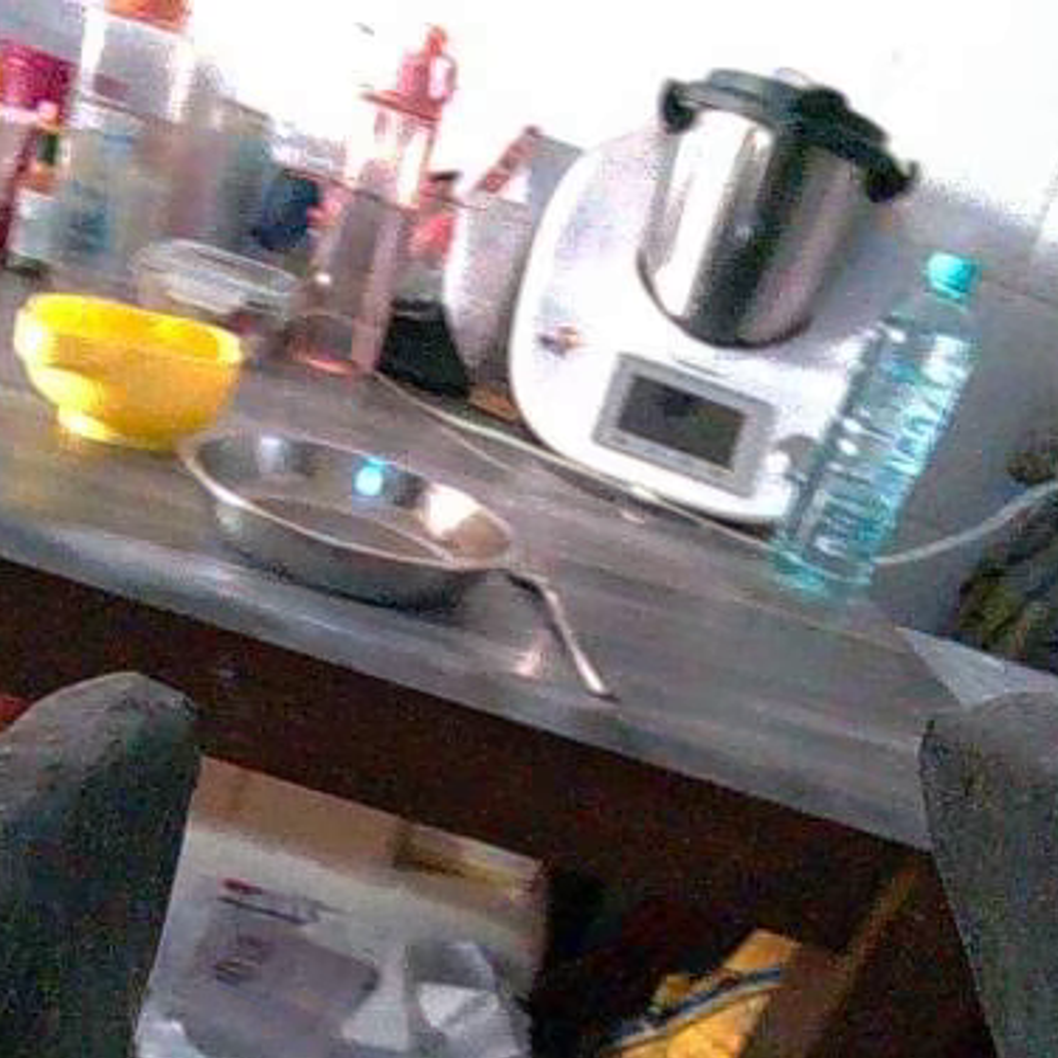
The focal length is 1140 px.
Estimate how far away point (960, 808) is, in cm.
9.9
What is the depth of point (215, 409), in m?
0.588
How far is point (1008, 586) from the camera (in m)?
1.050
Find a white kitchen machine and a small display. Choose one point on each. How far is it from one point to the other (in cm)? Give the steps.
White kitchen machine: at (713, 268), depth: about 85.3 cm
Small display: at (662, 415), depth: about 86.2 cm
Difference across the image: about 11.4 cm
Depth difference = 86.2 - 85.3 = 0.9 cm
Straight-line distance = sqrt(difference across the image^2 + depth difference^2) = sqrt(11.4^2 + 0.9^2) = 11.4 cm
